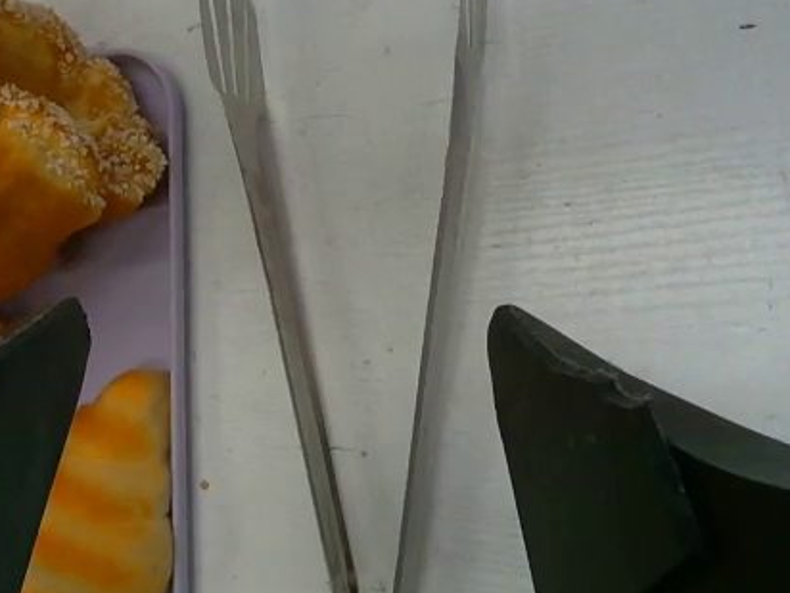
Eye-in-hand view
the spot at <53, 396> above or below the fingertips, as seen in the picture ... below
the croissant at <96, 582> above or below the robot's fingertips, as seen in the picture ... below
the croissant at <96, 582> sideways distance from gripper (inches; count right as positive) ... -3.0
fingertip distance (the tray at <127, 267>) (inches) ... 8.2
